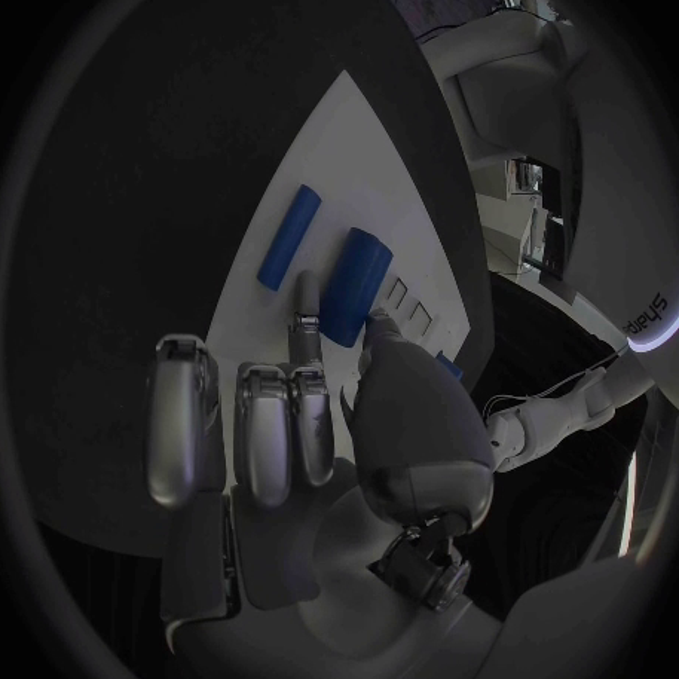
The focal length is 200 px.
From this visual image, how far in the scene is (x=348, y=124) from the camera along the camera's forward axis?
0.337ft

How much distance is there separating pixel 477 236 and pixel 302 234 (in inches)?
10.98

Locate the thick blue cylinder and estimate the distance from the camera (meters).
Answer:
(354,286), 0.123 meters

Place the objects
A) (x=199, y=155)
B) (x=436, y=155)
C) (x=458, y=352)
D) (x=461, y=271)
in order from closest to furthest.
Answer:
(x=199, y=155)
(x=436, y=155)
(x=461, y=271)
(x=458, y=352)

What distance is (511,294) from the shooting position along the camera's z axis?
1.068m

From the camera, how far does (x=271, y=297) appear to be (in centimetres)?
12.3

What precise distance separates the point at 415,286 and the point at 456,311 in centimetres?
13.1

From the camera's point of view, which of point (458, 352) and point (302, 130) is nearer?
point (302, 130)

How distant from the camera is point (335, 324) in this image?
0.129 m

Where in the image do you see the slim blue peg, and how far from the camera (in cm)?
(290, 234), 10.0 cm

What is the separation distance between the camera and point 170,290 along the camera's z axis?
87 mm

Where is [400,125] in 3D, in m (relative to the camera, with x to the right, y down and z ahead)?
(0.049, -0.135, 0.121)

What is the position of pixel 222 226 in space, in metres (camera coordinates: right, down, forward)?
(-0.063, -0.050, 0.091)

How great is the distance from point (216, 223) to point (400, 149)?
14.1 cm

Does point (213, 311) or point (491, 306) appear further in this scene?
point (491, 306)

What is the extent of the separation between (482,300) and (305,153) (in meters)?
0.388

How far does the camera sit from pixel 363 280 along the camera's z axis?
4.80 inches

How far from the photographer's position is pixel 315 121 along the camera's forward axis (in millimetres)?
93

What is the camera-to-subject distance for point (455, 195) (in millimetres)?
185
